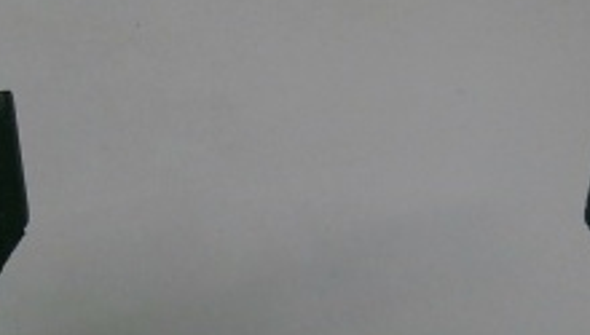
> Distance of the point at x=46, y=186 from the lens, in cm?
About 17.9 centimetres.
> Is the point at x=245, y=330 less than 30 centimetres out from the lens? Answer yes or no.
Yes.
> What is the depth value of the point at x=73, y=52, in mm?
About 214 millimetres.
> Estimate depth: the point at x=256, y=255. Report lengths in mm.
About 178 millimetres.
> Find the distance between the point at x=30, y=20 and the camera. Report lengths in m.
About 0.221 metres.
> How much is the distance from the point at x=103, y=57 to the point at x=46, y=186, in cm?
About 6.0 centimetres.
